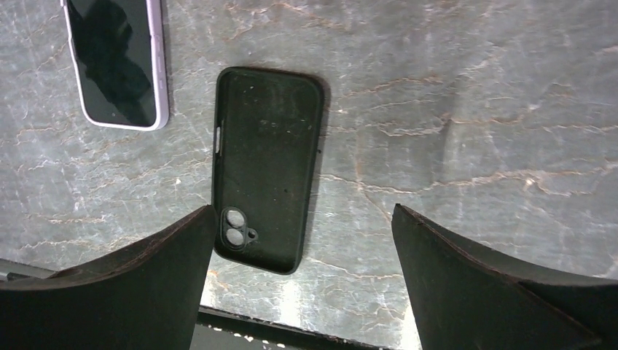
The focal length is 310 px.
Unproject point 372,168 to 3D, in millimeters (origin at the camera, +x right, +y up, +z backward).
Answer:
(44, 5, -215)

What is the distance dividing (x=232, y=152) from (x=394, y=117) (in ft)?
0.391

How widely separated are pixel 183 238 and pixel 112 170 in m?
0.216

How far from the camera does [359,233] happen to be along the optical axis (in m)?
0.232

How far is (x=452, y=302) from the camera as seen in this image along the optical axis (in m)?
0.089

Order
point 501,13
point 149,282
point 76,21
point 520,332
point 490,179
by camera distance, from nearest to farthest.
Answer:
point 520,332 → point 149,282 → point 501,13 → point 490,179 → point 76,21

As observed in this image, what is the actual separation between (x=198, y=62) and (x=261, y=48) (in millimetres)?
51

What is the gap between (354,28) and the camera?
0.631 feet

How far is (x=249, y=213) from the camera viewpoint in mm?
249

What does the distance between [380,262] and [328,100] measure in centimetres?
12.4

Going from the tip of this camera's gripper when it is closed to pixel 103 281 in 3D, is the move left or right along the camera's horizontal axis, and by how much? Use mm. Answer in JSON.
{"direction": "left", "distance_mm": 42}

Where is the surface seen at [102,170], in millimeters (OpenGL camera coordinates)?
(-186, 4, -282)

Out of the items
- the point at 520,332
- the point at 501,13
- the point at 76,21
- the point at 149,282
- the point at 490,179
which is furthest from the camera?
the point at 76,21

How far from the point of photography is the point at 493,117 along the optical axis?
0.186 meters

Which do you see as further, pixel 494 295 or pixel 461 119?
pixel 461 119

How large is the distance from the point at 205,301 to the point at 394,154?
22.2 cm

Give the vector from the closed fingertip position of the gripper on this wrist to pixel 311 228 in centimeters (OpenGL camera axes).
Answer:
(0.5, -2.3, -9.2)

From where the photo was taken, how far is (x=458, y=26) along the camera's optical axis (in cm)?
17.8

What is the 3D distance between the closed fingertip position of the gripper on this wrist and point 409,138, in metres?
0.096

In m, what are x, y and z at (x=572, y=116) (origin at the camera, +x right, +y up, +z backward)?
(0.149, 0.033, -0.176)

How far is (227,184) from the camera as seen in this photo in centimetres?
24.7

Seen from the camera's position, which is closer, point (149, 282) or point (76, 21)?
point (149, 282)

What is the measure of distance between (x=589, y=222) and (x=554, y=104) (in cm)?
7.6

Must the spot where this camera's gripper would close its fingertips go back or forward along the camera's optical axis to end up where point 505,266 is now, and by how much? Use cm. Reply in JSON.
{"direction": "back", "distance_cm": 7.4}

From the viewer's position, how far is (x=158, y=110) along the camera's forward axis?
0.234m

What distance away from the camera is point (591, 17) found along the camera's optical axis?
161mm

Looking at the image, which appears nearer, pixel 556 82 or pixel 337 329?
pixel 556 82
